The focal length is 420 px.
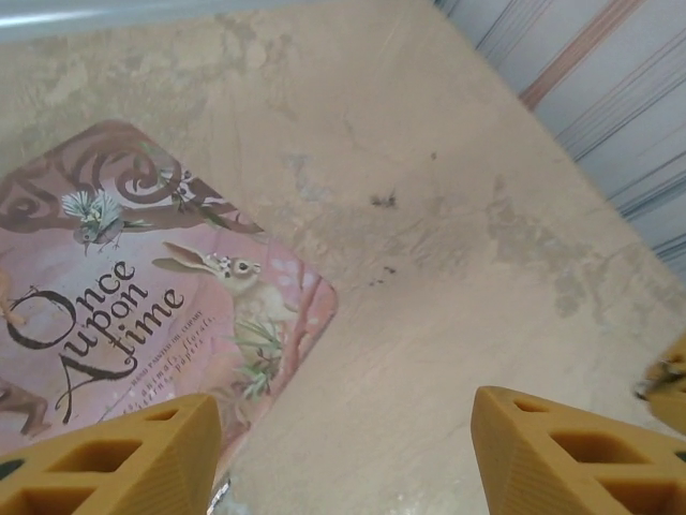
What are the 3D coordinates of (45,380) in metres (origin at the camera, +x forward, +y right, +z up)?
(0.179, -0.127, -0.054)

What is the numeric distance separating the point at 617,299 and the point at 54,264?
0.536 meters

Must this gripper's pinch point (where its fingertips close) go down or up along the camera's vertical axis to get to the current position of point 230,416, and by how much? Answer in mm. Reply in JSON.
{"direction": "down", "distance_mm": 43}

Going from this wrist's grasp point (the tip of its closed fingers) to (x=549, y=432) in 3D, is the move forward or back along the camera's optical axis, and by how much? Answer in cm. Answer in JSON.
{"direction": "back", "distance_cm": 2.4}

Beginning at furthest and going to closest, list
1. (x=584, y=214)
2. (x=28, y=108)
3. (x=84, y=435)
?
(x=584, y=214) → (x=28, y=108) → (x=84, y=435)

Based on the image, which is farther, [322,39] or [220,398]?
[322,39]

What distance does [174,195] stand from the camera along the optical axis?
238mm

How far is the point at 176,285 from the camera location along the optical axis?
217 mm

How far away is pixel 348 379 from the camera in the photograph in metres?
0.318

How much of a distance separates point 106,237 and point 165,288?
0.040 meters

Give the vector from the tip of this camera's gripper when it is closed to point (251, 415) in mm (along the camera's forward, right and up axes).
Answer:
(109, -43, -44)

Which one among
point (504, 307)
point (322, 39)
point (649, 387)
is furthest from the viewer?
point (322, 39)

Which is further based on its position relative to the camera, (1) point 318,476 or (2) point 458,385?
(2) point 458,385

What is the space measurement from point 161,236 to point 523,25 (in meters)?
0.619

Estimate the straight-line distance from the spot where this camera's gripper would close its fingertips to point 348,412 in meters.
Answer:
0.229

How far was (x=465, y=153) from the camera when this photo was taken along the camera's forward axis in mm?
489

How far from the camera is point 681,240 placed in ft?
1.881

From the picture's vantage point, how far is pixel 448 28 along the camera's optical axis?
60.2 centimetres

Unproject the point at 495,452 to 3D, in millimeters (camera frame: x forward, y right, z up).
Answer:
(81, 31, -39)

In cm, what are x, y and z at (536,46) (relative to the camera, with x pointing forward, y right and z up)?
(60.4, 28.9, 30.3)

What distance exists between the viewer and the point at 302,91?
0.436 metres

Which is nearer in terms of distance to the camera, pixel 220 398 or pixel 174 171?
pixel 220 398

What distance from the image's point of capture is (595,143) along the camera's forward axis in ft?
1.972

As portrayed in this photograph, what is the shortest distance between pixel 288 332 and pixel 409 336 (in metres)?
0.156

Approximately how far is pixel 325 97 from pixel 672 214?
502 millimetres

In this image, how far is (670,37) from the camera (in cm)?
49.6

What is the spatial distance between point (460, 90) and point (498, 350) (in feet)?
1.121
